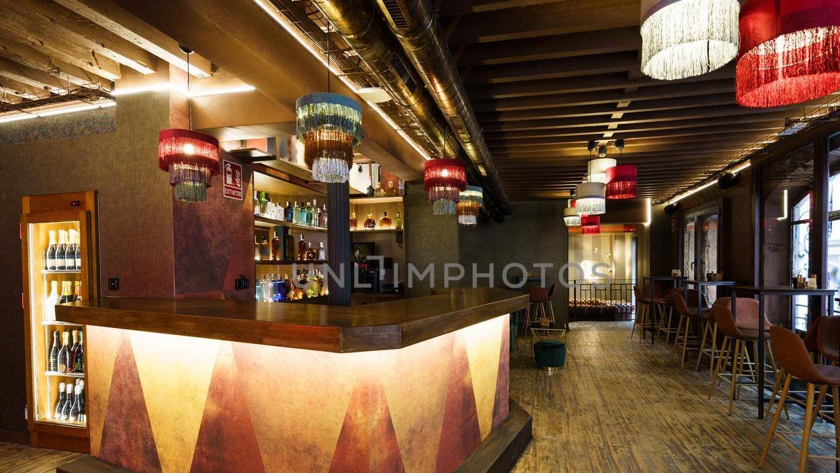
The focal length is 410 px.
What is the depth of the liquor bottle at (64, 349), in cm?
372.5
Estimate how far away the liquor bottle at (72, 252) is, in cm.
371.5
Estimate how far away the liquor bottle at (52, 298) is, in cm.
377.3
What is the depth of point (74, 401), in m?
3.72
